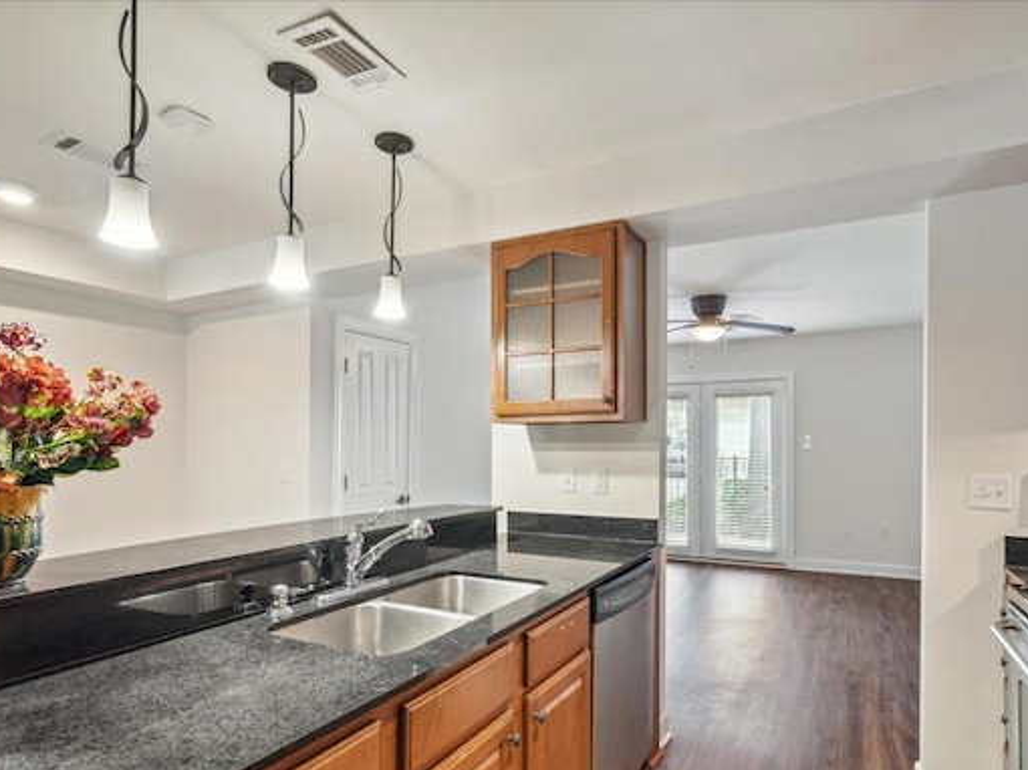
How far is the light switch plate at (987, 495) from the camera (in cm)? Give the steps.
Endpoints: (967, 492), (1014, 492)
Real span ~ 16.6 cm
Apparent span = 1014 - 967 = 47 px
Focal length ~ 620 px
Depth = focal length * real span / apparent span = 620 * 16.6 / 47 = 219.0 cm
